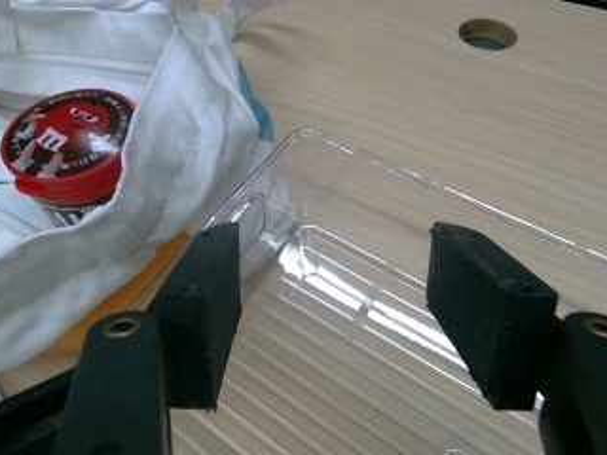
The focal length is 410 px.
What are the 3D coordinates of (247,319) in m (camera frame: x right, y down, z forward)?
(-0.030, 0.050, 0.223)

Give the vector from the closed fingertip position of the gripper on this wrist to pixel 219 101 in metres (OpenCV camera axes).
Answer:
(-0.044, -0.061, 0.065)

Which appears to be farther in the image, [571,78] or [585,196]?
[571,78]

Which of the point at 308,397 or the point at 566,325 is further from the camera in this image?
the point at 308,397

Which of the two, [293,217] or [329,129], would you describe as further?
[329,129]

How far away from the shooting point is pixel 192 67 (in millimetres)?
173

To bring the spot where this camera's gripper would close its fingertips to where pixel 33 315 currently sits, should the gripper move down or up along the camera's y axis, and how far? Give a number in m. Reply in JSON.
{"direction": "down", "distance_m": 0.025}

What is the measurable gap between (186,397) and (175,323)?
0.015 m

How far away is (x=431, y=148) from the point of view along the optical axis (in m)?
0.288

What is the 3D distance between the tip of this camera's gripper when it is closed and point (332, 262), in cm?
13.0

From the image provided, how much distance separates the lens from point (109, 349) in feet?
0.201

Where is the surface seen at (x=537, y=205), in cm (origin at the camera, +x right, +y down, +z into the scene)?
(14.6, -1.4, 25.8)

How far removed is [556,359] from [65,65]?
31.7cm

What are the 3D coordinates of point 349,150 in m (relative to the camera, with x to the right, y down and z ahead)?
(0.032, -0.054, 0.289)

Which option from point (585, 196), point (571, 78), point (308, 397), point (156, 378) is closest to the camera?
point (156, 378)

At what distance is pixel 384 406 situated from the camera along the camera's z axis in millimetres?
197

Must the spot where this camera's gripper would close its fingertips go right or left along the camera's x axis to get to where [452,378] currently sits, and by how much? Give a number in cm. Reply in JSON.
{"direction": "right", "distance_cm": 6.6}

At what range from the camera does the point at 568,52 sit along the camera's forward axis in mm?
346

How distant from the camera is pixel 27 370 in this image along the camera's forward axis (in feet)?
0.693

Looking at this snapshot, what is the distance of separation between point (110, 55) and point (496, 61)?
295mm

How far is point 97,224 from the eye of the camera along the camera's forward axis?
126mm

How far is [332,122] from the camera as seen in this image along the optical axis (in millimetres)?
306

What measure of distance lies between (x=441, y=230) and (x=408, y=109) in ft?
0.781

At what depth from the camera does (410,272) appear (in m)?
0.236

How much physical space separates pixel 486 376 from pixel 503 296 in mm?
17

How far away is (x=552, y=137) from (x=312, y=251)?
19.2 centimetres

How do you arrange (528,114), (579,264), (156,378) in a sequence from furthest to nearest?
(528,114)
(579,264)
(156,378)
